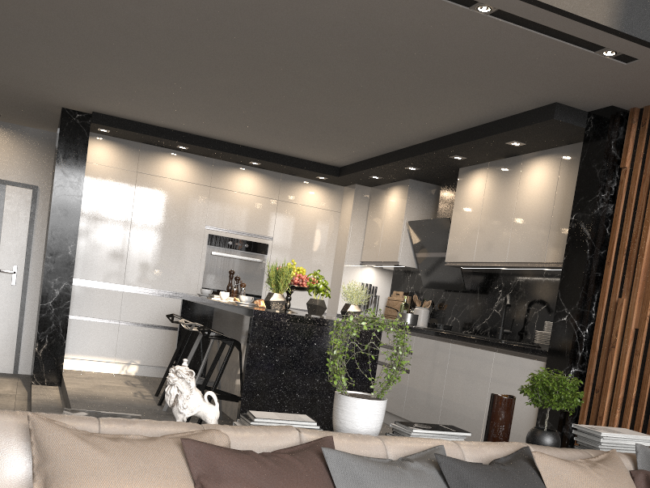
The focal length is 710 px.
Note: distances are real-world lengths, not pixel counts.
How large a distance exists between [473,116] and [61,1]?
2.65 m

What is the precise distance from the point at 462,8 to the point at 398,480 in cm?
221

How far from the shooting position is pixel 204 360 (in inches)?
202

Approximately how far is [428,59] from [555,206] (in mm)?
1544

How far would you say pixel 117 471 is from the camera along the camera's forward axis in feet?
5.97

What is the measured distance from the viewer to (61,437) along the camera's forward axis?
186 cm

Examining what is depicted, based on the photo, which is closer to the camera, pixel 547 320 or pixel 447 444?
pixel 447 444

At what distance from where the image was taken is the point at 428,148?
5836 millimetres

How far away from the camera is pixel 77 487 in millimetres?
1768

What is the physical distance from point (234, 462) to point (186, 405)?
0.59 m

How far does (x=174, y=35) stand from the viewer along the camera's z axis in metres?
4.31

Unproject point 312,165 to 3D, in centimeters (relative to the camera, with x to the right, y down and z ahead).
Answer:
(-13, -78, 740)

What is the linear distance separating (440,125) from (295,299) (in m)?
3.06

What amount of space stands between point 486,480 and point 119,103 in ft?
16.1

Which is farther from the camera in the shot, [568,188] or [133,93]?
[133,93]

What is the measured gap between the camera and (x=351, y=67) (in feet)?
14.5

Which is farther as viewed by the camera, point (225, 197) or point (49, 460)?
point (225, 197)

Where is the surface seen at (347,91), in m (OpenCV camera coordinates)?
(0.15, -0.98, 4.90)

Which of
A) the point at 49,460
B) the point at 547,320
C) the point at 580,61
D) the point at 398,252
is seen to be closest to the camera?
the point at 49,460

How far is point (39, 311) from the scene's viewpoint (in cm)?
674

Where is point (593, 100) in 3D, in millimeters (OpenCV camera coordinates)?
(1576, -825, 4345)

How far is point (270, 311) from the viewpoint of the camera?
4479mm

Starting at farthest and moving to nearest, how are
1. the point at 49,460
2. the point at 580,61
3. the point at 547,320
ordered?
the point at 547,320, the point at 580,61, the point at 49,460
